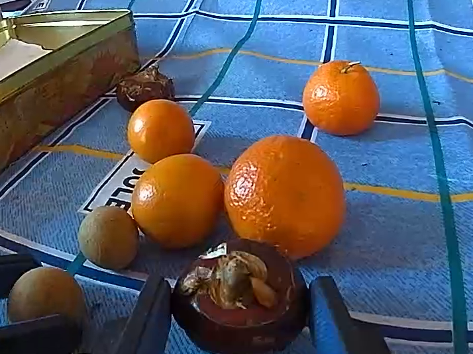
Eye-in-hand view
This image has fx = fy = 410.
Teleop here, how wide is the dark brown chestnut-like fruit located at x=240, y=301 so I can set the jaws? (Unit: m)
My estimate is 0.036m.
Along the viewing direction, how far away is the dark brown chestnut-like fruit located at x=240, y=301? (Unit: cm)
I'd estimate 10.8cm.
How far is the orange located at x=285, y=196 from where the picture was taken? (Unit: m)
Estimated at 0.143m.
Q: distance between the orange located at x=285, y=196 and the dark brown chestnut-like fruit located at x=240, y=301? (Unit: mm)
Estimated: 47mm.
